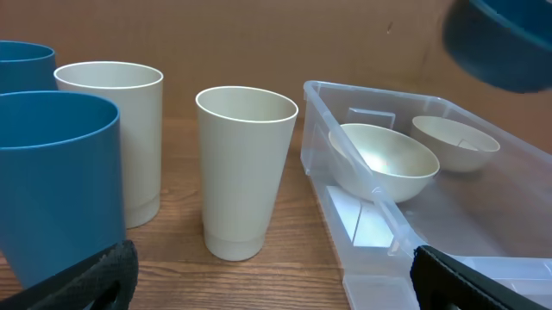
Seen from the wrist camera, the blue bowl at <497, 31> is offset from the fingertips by 20.7 cm to the right.
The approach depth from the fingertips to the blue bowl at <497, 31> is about 21.6 cm.
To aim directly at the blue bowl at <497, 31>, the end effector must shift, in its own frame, up.
